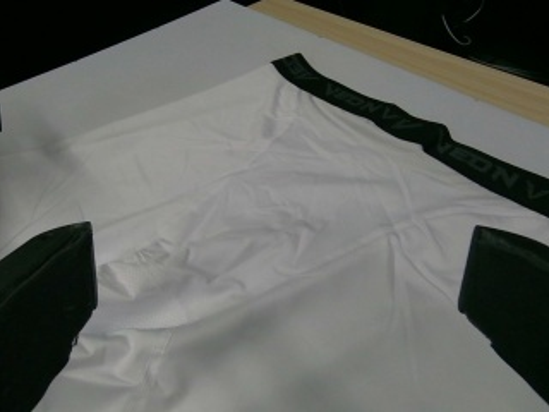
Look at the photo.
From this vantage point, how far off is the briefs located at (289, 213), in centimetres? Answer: 27.6 centimetres.
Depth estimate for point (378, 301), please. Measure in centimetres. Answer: Close to 22.8 centimetres.
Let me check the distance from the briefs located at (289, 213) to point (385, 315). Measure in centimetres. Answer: About 9.5 centimetres, straight-line.
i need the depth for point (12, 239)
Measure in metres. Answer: Somewhere near 0.274 metres.
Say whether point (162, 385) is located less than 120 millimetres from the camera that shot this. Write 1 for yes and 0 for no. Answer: 0
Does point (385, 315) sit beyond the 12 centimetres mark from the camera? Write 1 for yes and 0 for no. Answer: 1
